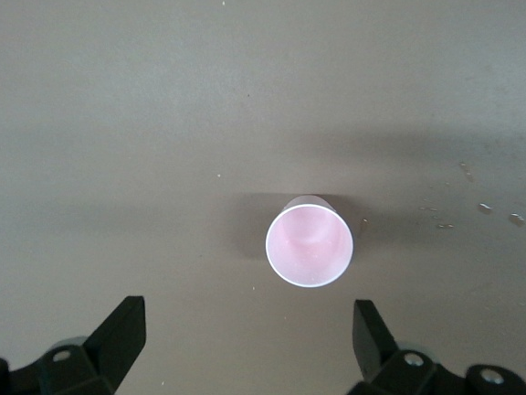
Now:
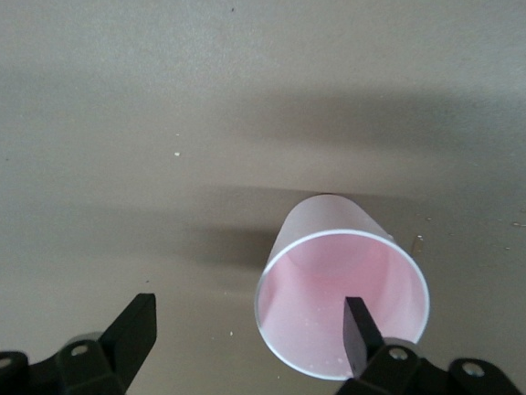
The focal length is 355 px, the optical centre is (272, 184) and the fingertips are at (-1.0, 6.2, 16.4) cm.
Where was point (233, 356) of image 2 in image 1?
[255, 303]
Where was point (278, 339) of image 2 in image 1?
[279, 267]
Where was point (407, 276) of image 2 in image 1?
[341, 232]
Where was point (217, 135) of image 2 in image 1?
[243, 163]
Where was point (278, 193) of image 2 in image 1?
[279, 196]
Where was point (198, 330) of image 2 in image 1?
[232, 287]
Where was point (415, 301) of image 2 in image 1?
[347, 245]
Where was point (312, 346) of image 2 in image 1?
[299, 274]
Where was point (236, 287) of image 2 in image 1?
[255, 256]
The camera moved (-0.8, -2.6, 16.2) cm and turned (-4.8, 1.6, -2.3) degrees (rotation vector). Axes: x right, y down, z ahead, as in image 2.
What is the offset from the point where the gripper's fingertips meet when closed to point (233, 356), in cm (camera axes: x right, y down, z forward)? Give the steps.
In image 1: (255, 303)
Lens distortion: small
With the camera's turn undone = (255, 303) rotated by (4.8, -1.6, 2.3) degrees = (241, 270)
Parallax in y = 270 - 356 = -86 px
Pixels from centre = 270 - 184 = 86 px
Depth = (focal length * move down - pixels from centre * move ahead) / parallax = (355 * (-2.6) - 86 * 16.2) / (-86) = (-923 - 1393.2) / (-86) = -2316.2 / (-86) = 26.9 cm
Right of the camera = (x - centre x) * depth / focal length = (233 - 272) * 26.9 / 355 = -3.0 cm
Down from the camera = (y - centre y) * depth / focal length = (356 - 184) * 26.9 / 355 = 13.0 cm
From the fingertips = (right, down, depth) - fingertips = (-3.0, 13.0, 26.9) - (-1.0, 6.2, 16.4) = (-2.0, 6.8, 10.5) cm
Between the fingers? no
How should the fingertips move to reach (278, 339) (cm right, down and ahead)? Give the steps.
In image 1: (279, 267)
Lens distortion: small
With the camera's turn undone = (279, 267) rotated by (4.8, -1.6, 2.3) degrees = (266, 236)
Parallax in y = 236 - 339 = -103 px
Pixels from centre = 236 - 184 = 52 px
Depth = (focal length * move down - pixels from centre * move ahead) / parallax = (355 * (-2.6) - 52 * 16.2) / (-103) = (-923 - 842.4) / (-103) = -1765.4 / (-103) = 17.1 cm
Right of the camera = (x - centre x) * depth / focal length = (278 - 272) * 17.1 / 355 = 0.3 cm
Down from the camera = (y - centre y) * depth / focal length = (339 - 184) * 17.1 / 355 = 7.5 cm
From the fingertips = (right, down, depth) - fingertips = (0.3, 7.5, 17.1) - (-1.0, 6.2, 16.4) = (1.3, 1.3, 0.7) cm
Between the fingers? maybe
